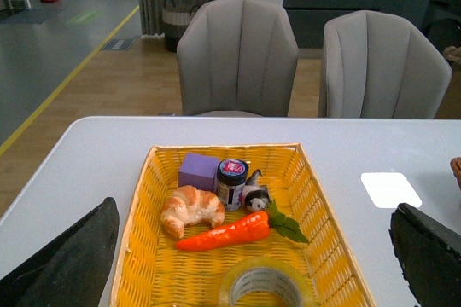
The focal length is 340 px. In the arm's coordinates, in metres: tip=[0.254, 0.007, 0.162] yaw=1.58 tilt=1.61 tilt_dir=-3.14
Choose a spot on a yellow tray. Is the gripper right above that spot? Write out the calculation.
Yellow tray: pixel (341, 273)
Going straight down, the gripper lands: below the picture
Error right in the picture ~ 0.148 m
Error up in the picture ~ 0.211 m
Picture right, in the arm's axes = (cos(yaw), sin(yaw)) = (cos(1.58), sin(1.58)) = (-0.009, 1.000)
Picture up, in the arm's axes = (-sin(yaw), cos(yaw)) = (-1.000, -0.009)
Move = error right * picture right + error up * picture up = 0.148 * (-0.009, 1.000) + 0.211 * (-1.000, -0.009) = (-0.212, 0.146) m
Target = tip + move = (0.254, 0.007) + (-0.212, 0.146) = (0.042, 0.153) m
Length of the move = sqrt((-0.212)**2 + 0.146**2) = 0.257 m
Lined up (within 0.02 m)? 0.257 >= 0.02, so no
